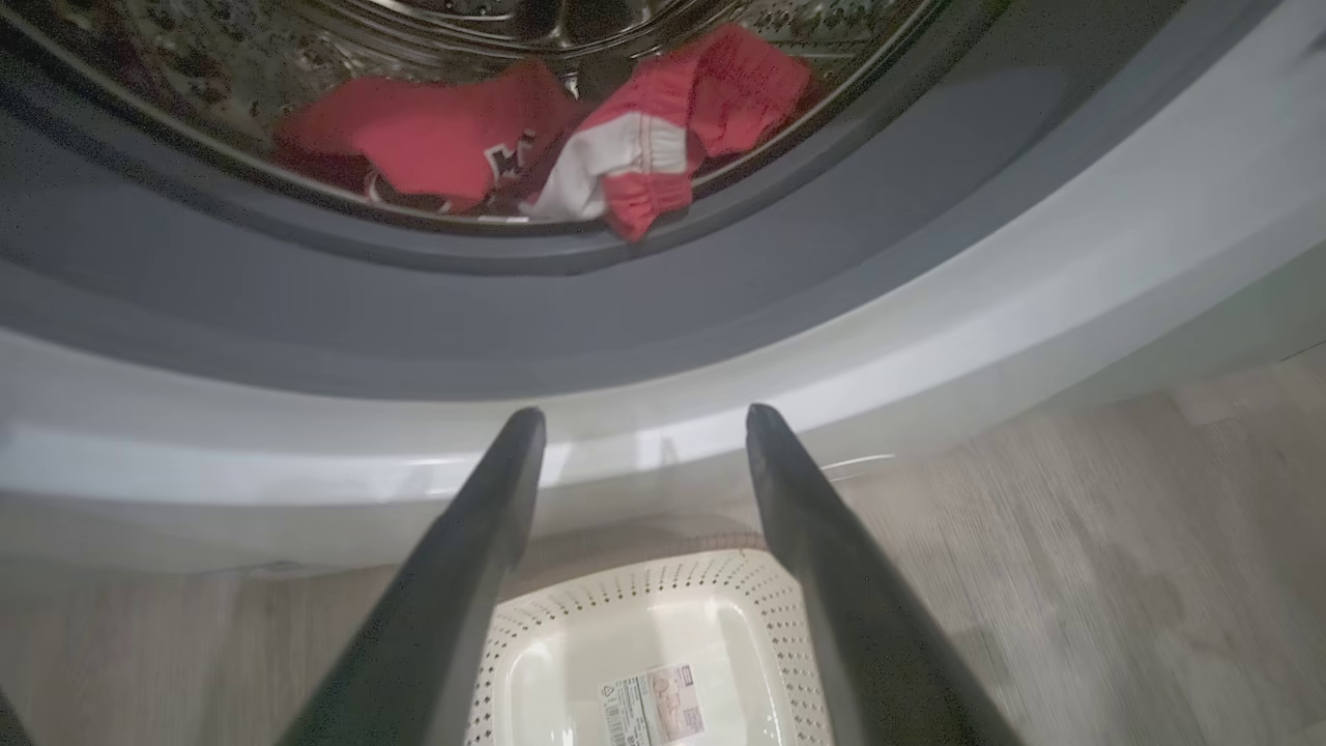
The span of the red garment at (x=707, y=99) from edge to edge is 4.5 centimeters.
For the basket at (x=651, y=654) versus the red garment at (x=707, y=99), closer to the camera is the red garment.
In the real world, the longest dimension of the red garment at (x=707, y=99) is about 11.3 centimeters.
